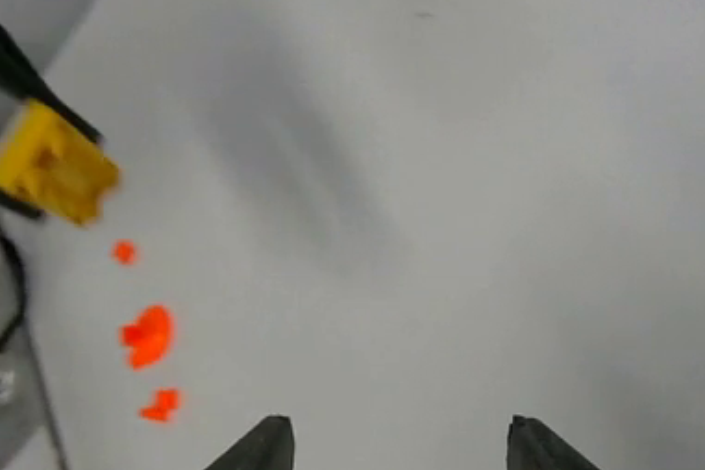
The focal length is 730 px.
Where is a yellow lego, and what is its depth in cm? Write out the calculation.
Position in the image: (52, 167)
Opposite edges: (35, 205), (79, 132)
Span in pixels = sqrt((79 - 35)^2 + (205 - 132)^2) = 85 px
Real span ≈ 3.2 cm
Depth = focal length * real span / span in pixels = 730 * 3.2 / 85 = 27.5 cm
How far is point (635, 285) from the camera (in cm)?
37.2
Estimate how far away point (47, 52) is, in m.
0.744
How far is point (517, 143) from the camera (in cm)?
42.4
